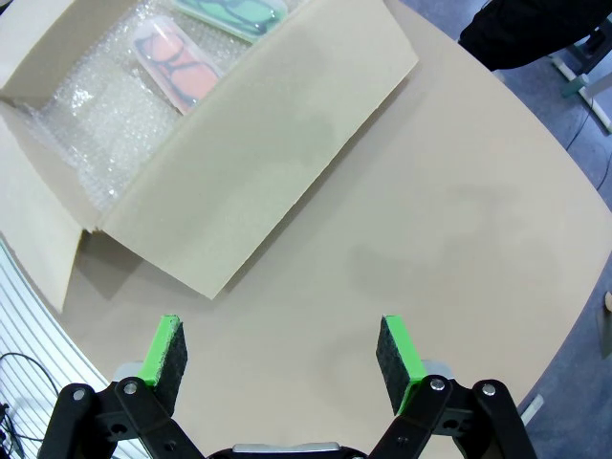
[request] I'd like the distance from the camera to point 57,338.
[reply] Approximately 352 mm
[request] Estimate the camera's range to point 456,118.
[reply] Approximately 359 mm
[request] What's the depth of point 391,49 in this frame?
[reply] Approximately 324 mm
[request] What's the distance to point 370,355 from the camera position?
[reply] Approximately 345 mm
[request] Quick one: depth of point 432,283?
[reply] Approximately 349 mm
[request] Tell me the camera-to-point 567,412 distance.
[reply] Approximately 1177 mm
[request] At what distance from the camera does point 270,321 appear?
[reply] Approximately 347 mm
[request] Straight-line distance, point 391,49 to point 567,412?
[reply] Approximately 1807 mm
